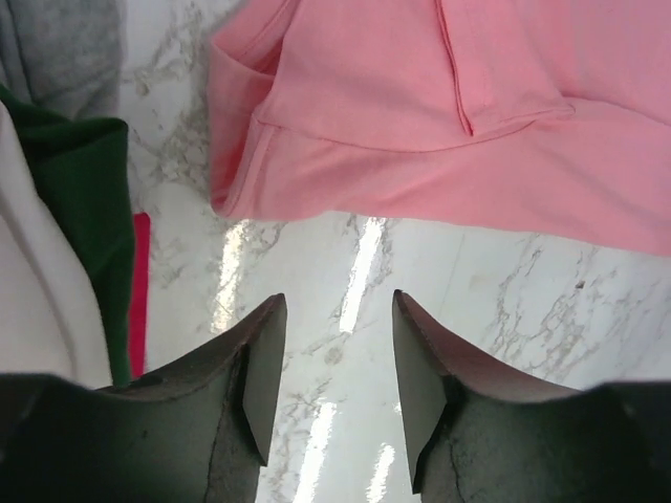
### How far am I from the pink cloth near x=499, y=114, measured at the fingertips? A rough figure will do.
Approx. 17 centimeters.

